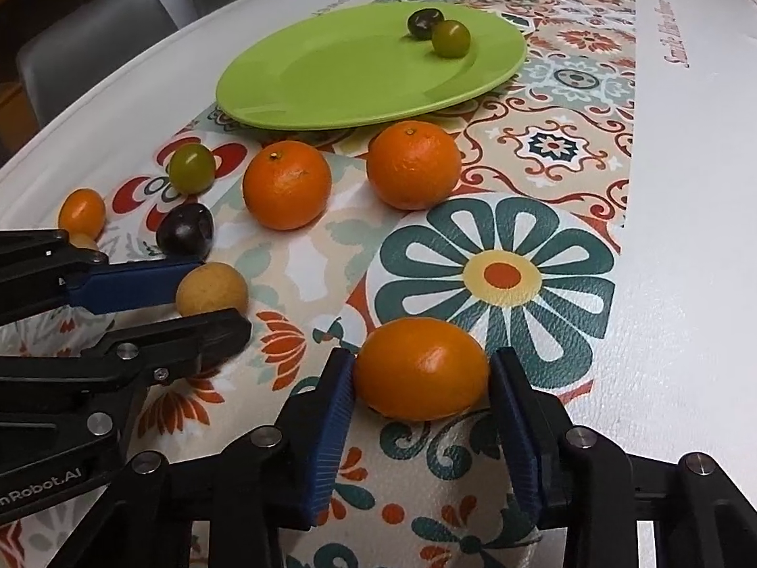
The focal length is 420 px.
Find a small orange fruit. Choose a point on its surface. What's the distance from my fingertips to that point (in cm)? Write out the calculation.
Where the fingertips would meet: pixel (426, 360), depth: about 12.9 cm
Small orange fruit: pixel (421, 370), depth: about 10.5 cm
Forward = object depth - fingertip depth = 10.5 - 12.9 = -2.4 cm
Right of the fingertips: about -0.1 cm
Down from the fingertips: about -0.4 cm
Distance = sqrt(forward^2 + right^2 + down^2) = sqrt((-2.4)^2 + (-0.1)^2 + (-0.4)^2) = 2.4 cm
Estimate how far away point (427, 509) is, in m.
0.104
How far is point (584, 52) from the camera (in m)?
0.299
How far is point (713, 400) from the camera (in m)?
0.114
